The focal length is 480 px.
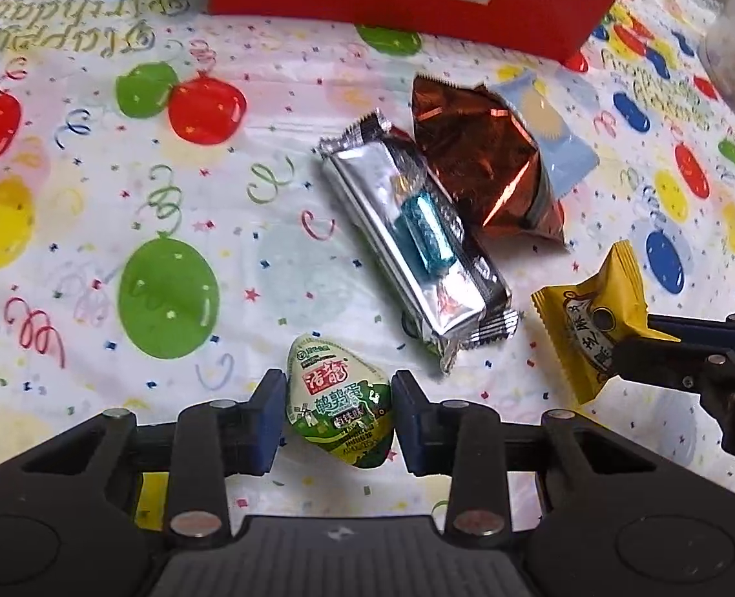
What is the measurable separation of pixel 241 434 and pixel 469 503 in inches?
2.22

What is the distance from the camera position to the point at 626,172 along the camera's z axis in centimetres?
30.4

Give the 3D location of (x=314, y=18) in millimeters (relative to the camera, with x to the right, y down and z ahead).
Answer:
(-33, -181, 275)

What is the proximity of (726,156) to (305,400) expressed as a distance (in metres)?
0.467

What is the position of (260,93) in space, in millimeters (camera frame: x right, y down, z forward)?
(-57, -110, 240)

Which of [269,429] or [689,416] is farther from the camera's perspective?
[689,416]

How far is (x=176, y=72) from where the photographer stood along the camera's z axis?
0.231 meters

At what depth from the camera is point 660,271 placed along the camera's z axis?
0.277 meters

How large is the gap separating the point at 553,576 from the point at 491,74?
0.314 metres

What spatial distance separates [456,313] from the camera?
20.1cm

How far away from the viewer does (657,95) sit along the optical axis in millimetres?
368

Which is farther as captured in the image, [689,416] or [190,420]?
[689,416]

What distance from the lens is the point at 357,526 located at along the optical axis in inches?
2.48

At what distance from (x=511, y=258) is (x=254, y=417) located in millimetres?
176

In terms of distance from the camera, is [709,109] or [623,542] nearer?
[623,542]

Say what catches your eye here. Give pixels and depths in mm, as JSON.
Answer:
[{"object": "silver foil wrapper", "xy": [408, 236], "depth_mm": 206}, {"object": "balloon tablecloth", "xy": [84, 222], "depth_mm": 189}, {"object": "green egg-shaped snack", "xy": [340, 408], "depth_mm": 147}]

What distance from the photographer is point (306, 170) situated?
229mm

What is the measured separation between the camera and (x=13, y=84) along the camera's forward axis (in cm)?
20.1
